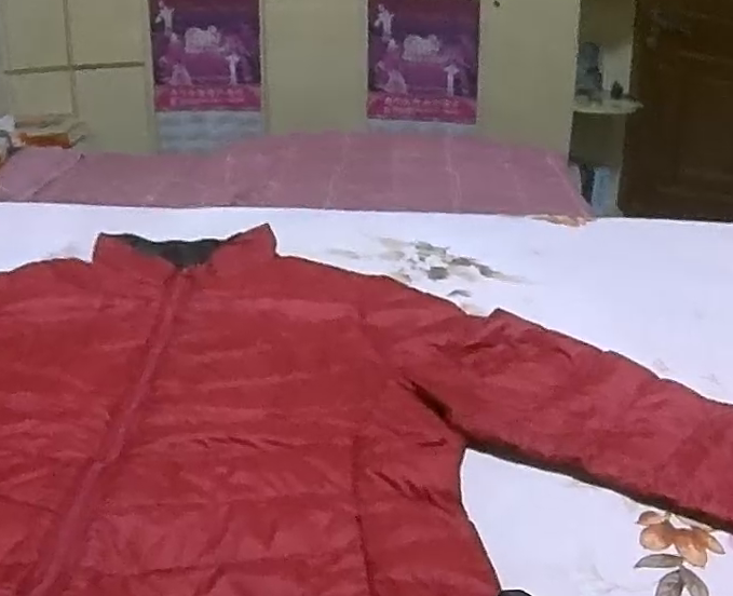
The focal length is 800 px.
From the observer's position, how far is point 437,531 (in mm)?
430

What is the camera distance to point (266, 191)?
1.87m

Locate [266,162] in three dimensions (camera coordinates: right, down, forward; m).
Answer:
(-0.257, -0.360, 2.103)

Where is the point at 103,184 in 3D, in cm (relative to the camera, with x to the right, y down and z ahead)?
(-67.4, -30.8, 200.9)

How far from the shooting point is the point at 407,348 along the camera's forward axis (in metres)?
0.63

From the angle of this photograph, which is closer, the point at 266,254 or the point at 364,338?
the point at 364,338

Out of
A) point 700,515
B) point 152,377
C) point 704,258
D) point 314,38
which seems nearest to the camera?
point 700,515

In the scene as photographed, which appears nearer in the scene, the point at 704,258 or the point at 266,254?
the point at 266,254

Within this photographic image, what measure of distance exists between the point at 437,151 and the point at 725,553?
6.180ft

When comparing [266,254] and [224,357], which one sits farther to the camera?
[266,254]

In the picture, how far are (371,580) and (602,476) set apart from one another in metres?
0.18

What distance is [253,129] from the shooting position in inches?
108.81

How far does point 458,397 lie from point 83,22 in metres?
2.50

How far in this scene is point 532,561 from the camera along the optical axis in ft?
1.39

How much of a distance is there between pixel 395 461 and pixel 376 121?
2.40m

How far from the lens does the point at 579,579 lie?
41.0 cm

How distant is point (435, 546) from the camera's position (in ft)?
1.37

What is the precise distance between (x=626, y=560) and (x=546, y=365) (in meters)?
0.21

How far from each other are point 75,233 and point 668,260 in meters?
0.68

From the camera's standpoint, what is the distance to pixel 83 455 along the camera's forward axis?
463 mm

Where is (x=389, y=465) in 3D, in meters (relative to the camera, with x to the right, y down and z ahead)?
(0.014, 0.099, 0.474)

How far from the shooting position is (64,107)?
2.70 metres

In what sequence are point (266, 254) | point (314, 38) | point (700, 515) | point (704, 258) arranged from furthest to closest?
point (314, 38) > point (704, 258) > point (266, 254) > point (700, 515)
